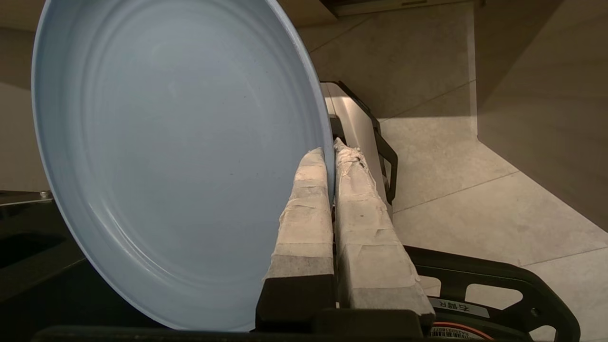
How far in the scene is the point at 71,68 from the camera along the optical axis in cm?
17.2

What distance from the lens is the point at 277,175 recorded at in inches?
6.32

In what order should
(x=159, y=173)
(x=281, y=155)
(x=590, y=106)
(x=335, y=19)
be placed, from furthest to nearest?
(x=335, y=19)
(x=590, y=106)
(x=159, y=173)
(x=281, y=155)

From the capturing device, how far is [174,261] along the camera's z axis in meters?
0.196

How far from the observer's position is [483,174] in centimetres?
102.0

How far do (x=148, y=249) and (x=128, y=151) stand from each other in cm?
6.5

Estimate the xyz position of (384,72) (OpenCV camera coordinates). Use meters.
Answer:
(0.268, -0.339, 1.033)

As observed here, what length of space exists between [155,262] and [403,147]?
995 millimetres

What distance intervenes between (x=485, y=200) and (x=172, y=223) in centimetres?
110.2

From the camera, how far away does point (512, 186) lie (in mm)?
1004

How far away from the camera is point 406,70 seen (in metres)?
1.009

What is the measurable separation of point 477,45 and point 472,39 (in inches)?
3.09

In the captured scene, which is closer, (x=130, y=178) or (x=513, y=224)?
(x=130, y=178)

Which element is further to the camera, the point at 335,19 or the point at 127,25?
the point at 335,19

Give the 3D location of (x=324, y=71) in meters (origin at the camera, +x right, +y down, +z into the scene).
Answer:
(0.069, -0.359, 1.085)

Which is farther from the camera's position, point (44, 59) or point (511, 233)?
point (511, 233)

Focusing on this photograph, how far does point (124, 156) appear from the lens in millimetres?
192

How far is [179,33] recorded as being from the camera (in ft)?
0.513

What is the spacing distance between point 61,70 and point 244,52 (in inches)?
4.36

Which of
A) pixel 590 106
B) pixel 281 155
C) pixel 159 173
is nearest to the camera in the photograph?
pixel 281 155

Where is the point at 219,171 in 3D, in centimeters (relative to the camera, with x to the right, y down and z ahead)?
(-4.9, -0.1, 17.5)

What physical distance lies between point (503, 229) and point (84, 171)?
120.6 cm

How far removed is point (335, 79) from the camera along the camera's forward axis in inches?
42.58
